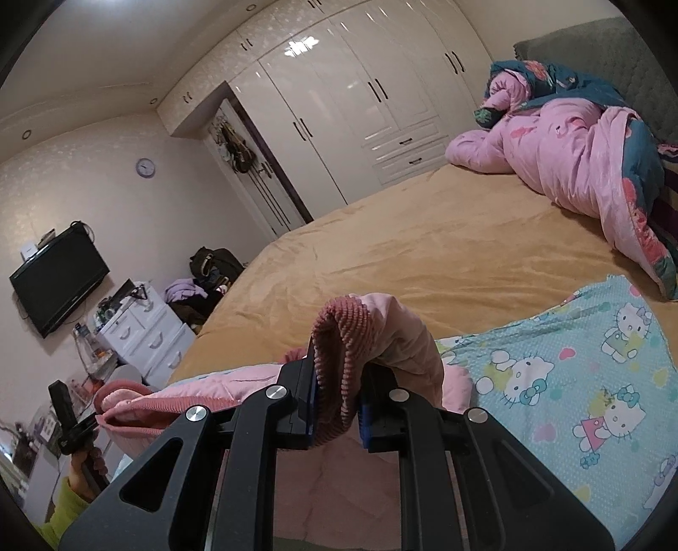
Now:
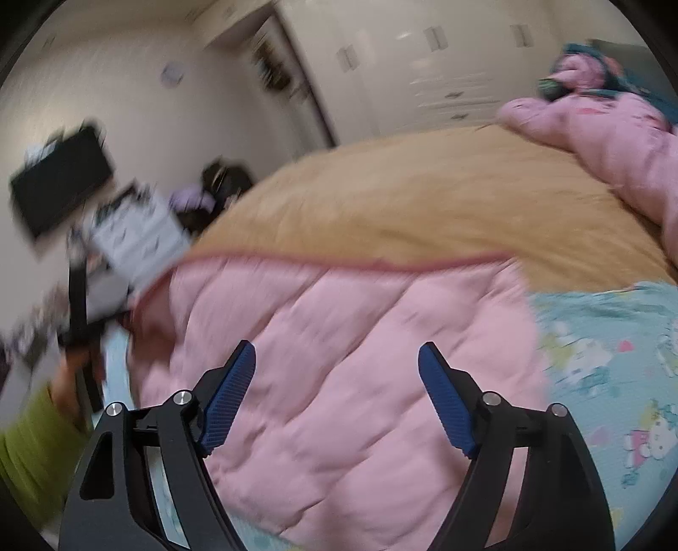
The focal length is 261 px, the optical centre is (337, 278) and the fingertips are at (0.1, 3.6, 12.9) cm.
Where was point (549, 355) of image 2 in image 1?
[491, 381]
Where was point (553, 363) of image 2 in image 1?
[494, 386]
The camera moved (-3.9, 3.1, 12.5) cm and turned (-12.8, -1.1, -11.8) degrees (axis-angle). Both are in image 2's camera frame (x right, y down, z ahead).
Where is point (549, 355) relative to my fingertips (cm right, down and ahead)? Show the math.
Same point in image 1: (491, 381)
Lens distortion: too large to triangulate
Depth ≈ 21.8 cm
Right of the camera ≈ 24.8 cm
Down from the camera ≈ 8.9 cm
From the fingertips = (right, down, depth) - fingertips = (24.8, 8.9, 21.8) - (0.1, 3.6, 12.9) = (24.7, 5.3, 8.9) cm
Between the fingers? no
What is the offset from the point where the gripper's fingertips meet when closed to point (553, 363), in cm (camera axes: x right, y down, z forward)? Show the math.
Same point in image 1: (494, 386)
Lens distortion: too large to triangulate
Depth ≈ 20.9 cm
Right of the camera ≈ 24.8 cm
Down from the camera ≈ 9.7 cm
From the fingertips = (right, down, depth) - fingertips = (24.8, 9.7, 20.9) - (0.1, 3.6, 12.9) = (24.7, 6.1, 8.0) cm
Between the fingers? no
